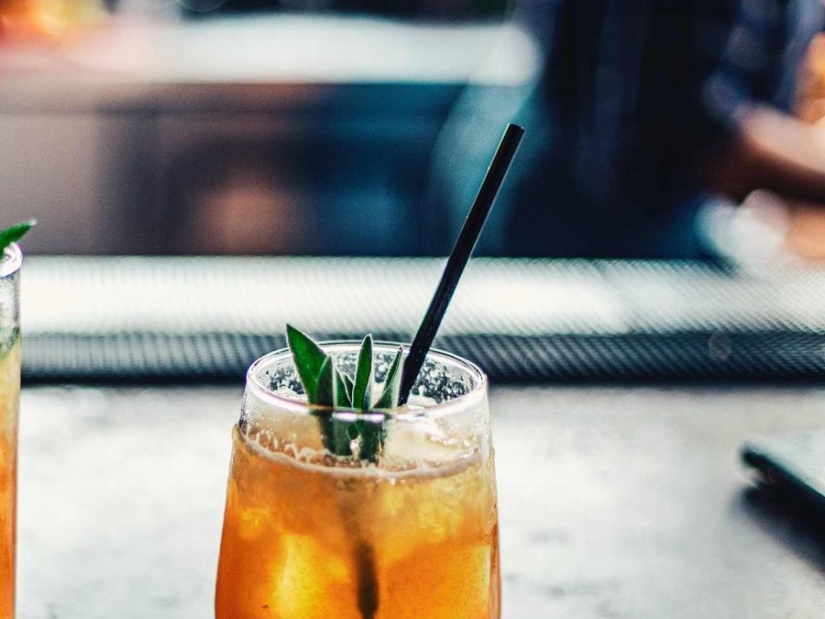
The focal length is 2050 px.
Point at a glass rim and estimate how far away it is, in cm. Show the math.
Location: (370, 417)
Opposite edges: (244, 382), (485, 388)
Span in pixels = sqrt((485 - 244)**2 + (388 - 382)**2) = 241 px
True span ~ 7.0 cm
Depth = focal length * true span / span in pixels = 2050 * 7.0 / 241 = 59.5 cm
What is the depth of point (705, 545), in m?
0.777
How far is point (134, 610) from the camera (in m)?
0.717
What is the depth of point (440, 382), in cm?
62.2
